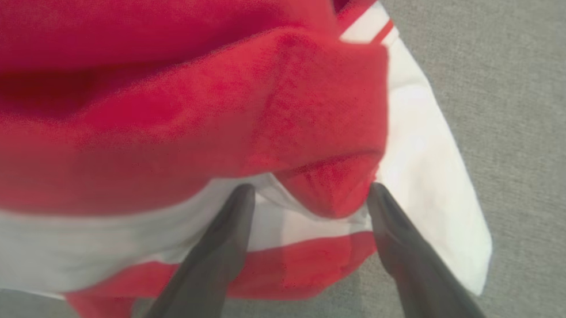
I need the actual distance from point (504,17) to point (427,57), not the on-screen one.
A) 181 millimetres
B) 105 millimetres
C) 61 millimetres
C
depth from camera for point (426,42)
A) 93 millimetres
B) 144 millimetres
B
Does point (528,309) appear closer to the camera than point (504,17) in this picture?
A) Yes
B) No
A
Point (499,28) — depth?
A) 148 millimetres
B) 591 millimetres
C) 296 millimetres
A
